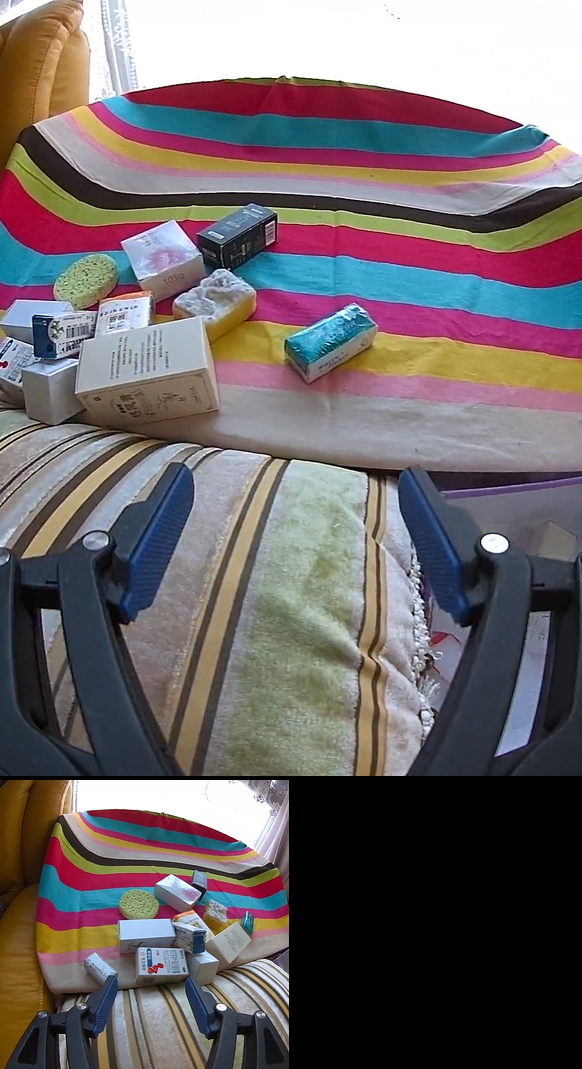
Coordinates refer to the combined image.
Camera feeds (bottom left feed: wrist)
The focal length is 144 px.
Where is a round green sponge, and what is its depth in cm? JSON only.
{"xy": [138, 905], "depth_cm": 26.9}
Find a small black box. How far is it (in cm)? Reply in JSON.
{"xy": [200, 880], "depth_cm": 31.9}
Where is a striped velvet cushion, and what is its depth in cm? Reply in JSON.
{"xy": [176, 1024], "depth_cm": 13.1}
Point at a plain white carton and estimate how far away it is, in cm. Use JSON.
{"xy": [146, 935], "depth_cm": 20.3}
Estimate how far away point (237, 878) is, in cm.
49.4
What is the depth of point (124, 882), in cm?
32.2
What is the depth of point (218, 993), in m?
0.169
